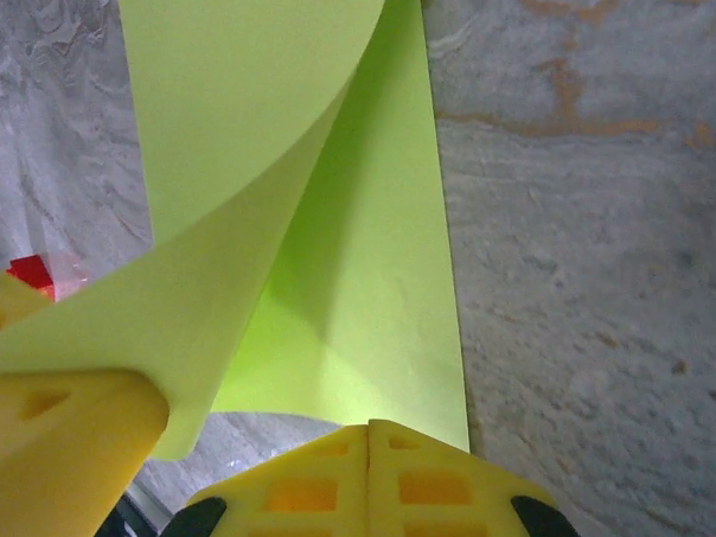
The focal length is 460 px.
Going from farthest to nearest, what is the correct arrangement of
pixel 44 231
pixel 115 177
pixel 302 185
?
pixel 44 231, pixel 115 177, pixel 302 185

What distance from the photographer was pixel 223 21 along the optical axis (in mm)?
113

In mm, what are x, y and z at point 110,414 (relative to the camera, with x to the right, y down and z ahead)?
(-40, 23, 74)

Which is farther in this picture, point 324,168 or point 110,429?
point 324,168

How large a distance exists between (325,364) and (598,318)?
0.072m

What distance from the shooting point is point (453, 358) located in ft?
0.299

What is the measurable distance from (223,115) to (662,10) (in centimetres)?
10.1

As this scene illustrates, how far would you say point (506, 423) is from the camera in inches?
3.39

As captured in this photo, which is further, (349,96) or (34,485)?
(349,96)

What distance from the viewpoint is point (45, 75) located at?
0.742 ft

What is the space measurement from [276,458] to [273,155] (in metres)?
0.070

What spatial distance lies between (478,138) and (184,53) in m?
0.095

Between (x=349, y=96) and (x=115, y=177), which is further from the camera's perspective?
(x=115, y=177)

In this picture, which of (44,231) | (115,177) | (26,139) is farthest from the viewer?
(44,231)

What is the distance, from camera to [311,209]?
0.109 metres

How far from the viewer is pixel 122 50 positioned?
0.518 ft

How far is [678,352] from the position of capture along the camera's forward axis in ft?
0.204

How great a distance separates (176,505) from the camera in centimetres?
27.7

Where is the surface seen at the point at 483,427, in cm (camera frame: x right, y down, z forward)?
(2.5, 3.1, 9.0)

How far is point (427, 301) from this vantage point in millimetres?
92

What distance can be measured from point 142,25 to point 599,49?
136 mm

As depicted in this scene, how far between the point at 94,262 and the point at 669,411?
272mm

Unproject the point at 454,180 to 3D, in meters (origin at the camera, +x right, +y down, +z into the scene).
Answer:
(0.017, -0.015, 0.080)
